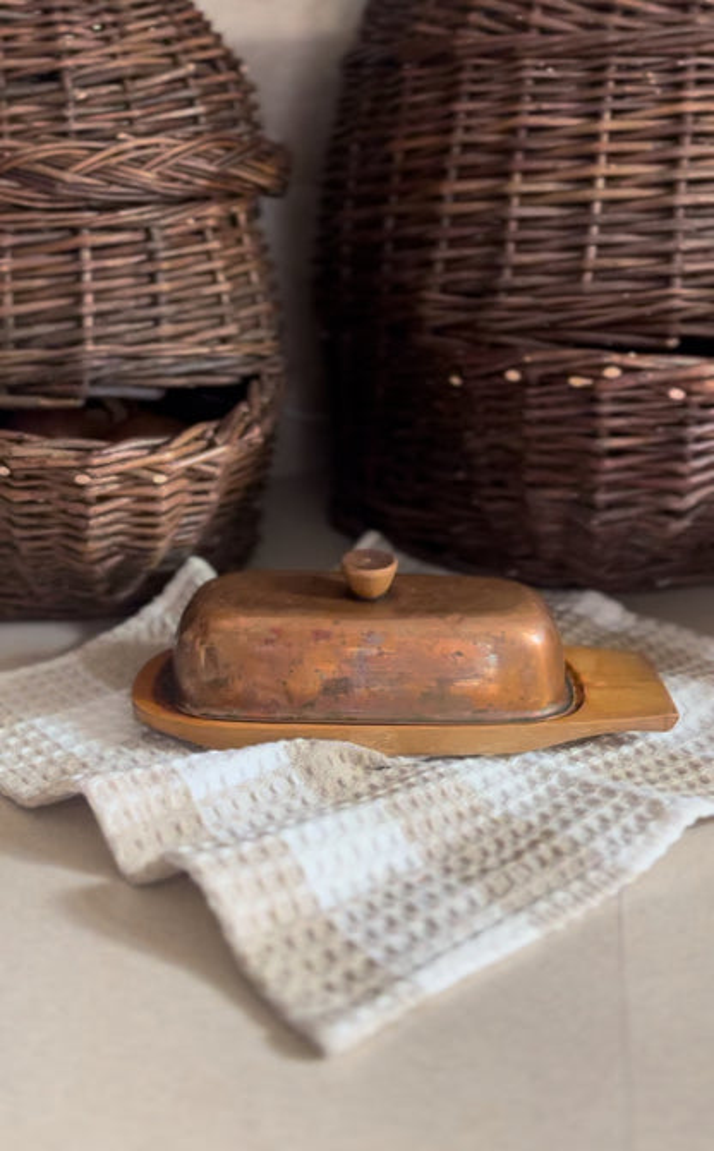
3D distance between the spot at pixel column 453, row 215 and the wooden tray at column 591, row 714 ... 287 mm
3D distance between the spot at pixel column 117, row 810 and the spot at pixel column 610, row 762 ... 222 mm
measured depth of the wooden tray at column 591, row 714 ... 845 mm
range to the spot at pixel column 610, row 762 ... 839 mm
distance camera to the spot at pixel column 102, row 944 ... 741 mm
distance from camera to the spot at pixel column 453, row 215 ... 973 mm
